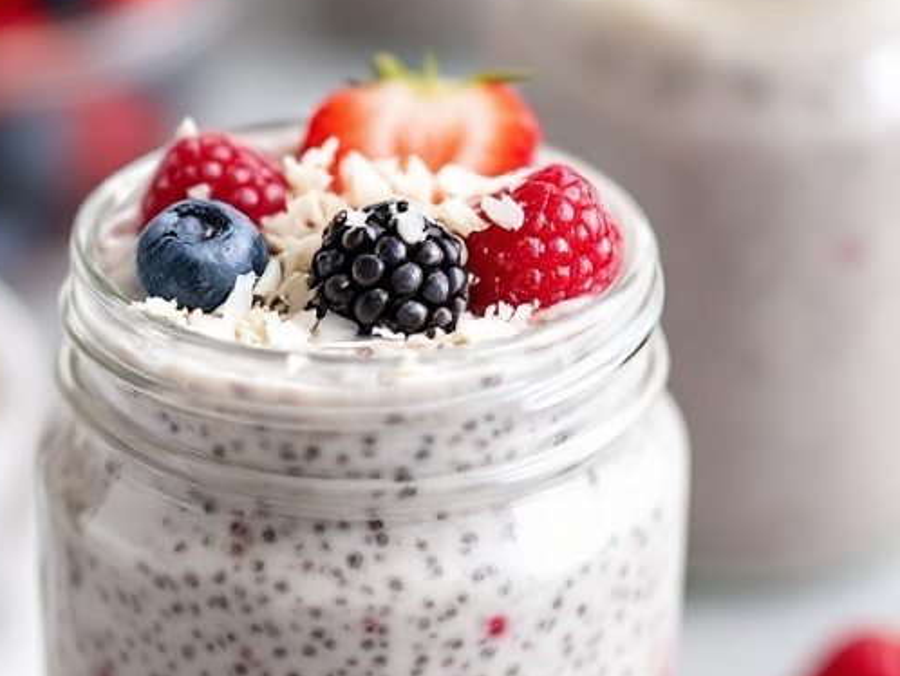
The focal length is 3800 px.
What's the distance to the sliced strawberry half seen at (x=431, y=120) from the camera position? approximately 47.2 cm
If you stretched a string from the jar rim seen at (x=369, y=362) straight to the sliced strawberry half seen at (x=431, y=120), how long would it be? approximately 4.9 cm
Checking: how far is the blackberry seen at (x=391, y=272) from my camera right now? approximately 43.8 cm
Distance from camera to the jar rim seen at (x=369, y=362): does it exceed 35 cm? yes
